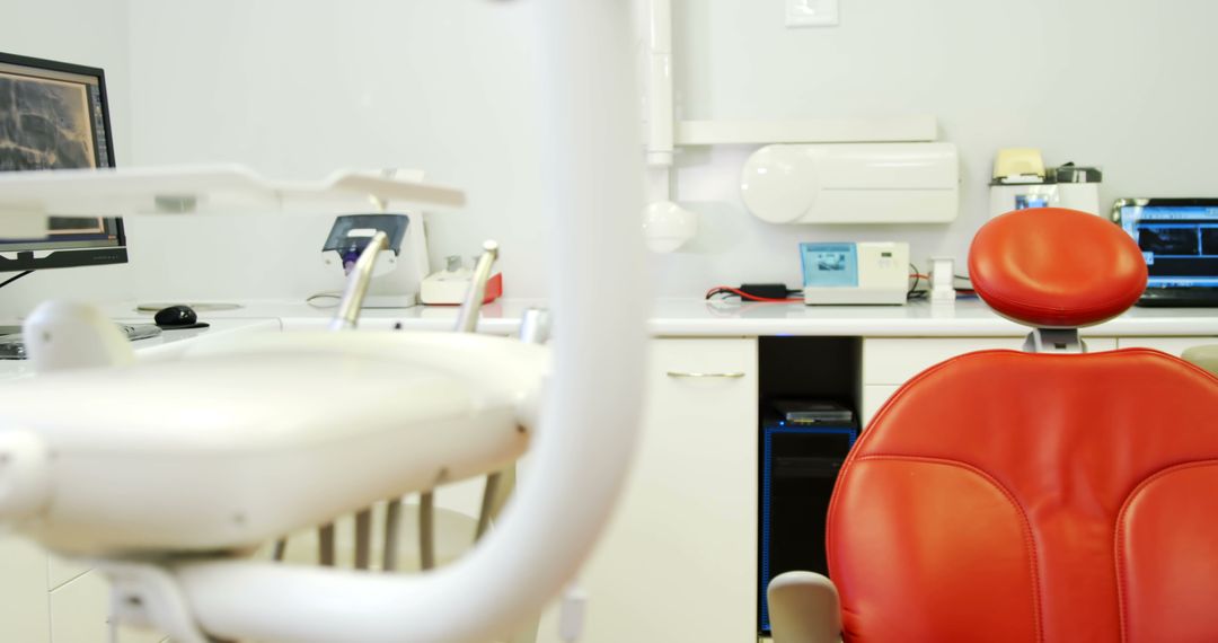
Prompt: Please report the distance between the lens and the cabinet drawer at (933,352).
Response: 312.7 centimetres.

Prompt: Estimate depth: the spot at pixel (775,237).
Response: 364.4 centimetres.

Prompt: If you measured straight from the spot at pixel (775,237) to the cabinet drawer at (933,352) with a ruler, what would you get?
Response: 63.0 centimetres.

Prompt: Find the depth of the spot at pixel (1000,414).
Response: 230.0 centimetres.

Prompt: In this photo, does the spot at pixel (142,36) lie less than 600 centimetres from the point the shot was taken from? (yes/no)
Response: Yes.

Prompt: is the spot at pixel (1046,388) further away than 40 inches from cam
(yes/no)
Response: Yes.

